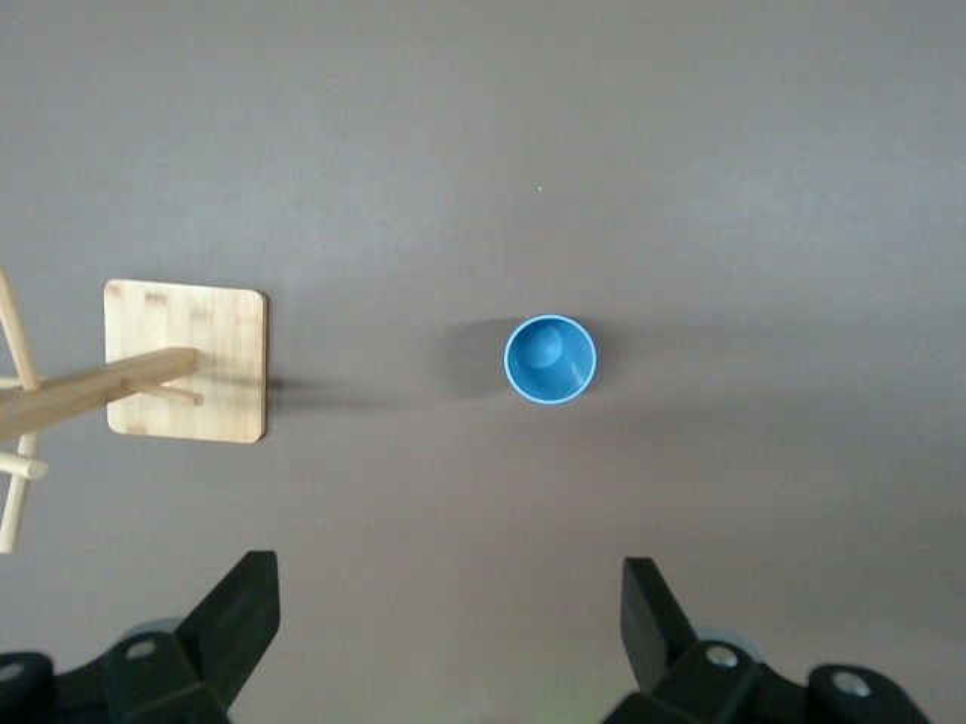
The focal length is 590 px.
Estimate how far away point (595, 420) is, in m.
0.62
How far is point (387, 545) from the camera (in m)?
0.64
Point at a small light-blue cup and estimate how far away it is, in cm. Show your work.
Position in the image: (551, 353)
Edge pixels: (504, 359), (595, 359)
Span in pixels = 595 - 504 = 91 px
Actual span ≈ 9.0 cm
Depth = focal length · actual span / span in pixels = 590 · 9.0 / 91 = 58.4 cm
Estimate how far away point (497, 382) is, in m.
0.62
